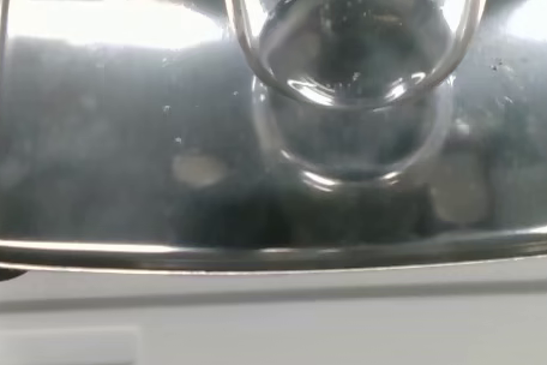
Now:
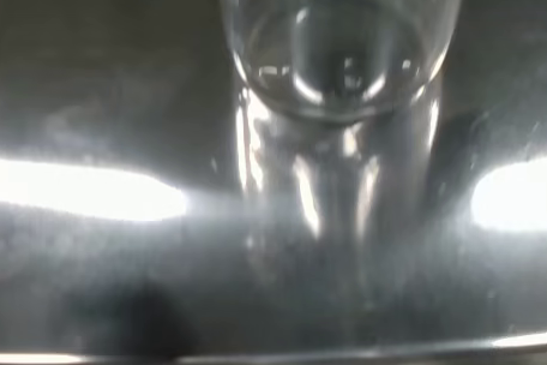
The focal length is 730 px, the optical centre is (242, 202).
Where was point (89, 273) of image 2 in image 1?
[105, 172]
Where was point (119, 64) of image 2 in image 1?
out of view
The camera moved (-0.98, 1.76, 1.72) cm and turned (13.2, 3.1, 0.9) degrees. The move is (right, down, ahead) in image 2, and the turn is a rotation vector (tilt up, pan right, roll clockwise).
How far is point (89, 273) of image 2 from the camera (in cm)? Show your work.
Same point in image 1: (105, 172)
Lens distortion: small
Corrected for the turn = (105, 172) rotated by (-13.2, -3.1, -0.9) degrees = (62, 345)
Parallax in y = 345 − 273 = 72 px
Pixels from centre = 345 − 202 = 143 px
Depth = (focal length × move down − pixels from centre × move ahead) / parallax = (730 × 1.76 − 143 × 1.72) / 72 = (1284.8 − 245.96) / 72 = 1038.84 / 72 = 14.4 cm
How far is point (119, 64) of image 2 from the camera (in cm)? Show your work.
Same point in image 1: out of view, so can't triangulate
Depth ≈ 17.6 cm
